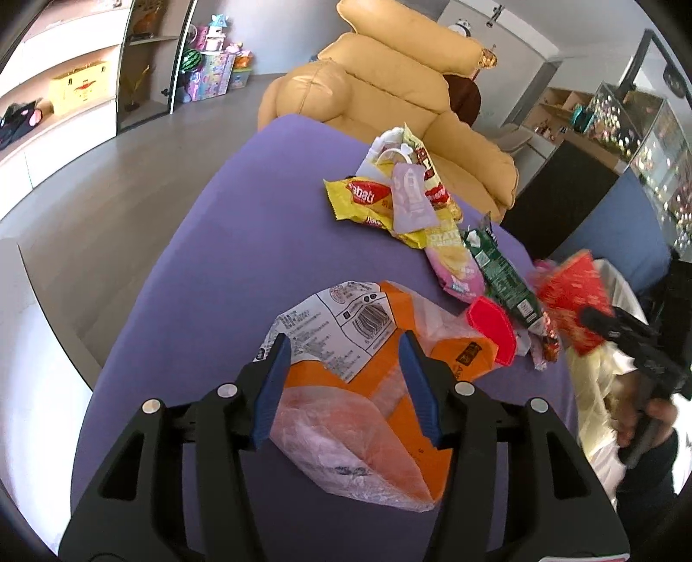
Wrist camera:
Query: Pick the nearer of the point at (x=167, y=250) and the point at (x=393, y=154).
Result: The point at (x=167, y=250) is in front.
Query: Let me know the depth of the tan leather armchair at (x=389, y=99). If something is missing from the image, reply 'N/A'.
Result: That's 31.7 inches.
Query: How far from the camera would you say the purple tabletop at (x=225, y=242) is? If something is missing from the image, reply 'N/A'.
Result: Roughly 7.0 inches.
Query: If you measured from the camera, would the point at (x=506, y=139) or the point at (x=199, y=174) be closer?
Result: The point at (x=199, y=174) sits closer.
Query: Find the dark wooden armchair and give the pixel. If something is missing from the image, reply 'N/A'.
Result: N/A
